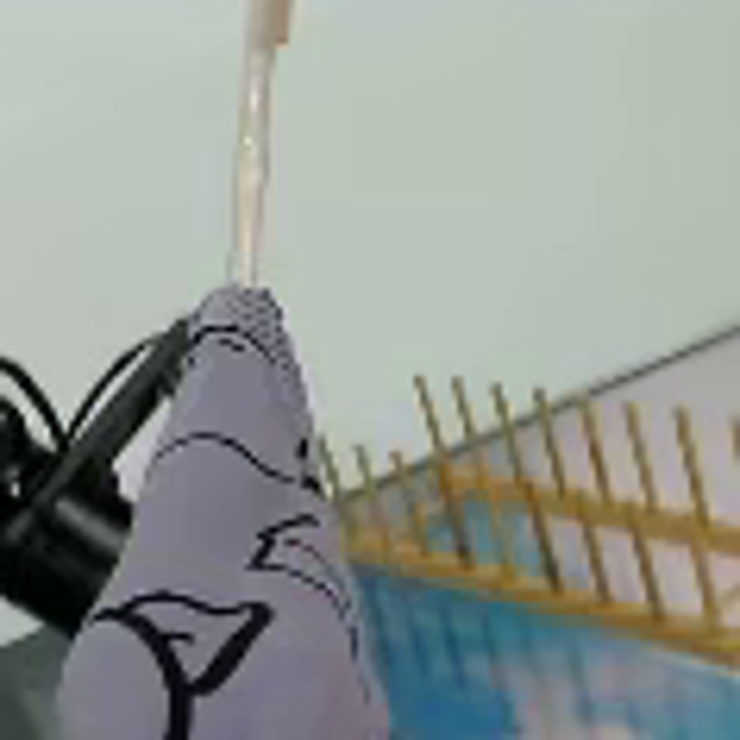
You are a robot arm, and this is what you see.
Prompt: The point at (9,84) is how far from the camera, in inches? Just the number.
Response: 41.0

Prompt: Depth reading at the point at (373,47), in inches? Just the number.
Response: 45.7

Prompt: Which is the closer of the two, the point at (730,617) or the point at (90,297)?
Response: point at (730,617)

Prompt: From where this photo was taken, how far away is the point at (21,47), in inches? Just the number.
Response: 41.0

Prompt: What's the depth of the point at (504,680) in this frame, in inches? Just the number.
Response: 36.3

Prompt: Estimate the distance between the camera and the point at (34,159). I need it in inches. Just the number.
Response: 41.8

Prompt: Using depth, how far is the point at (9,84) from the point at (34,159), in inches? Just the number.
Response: 2.2

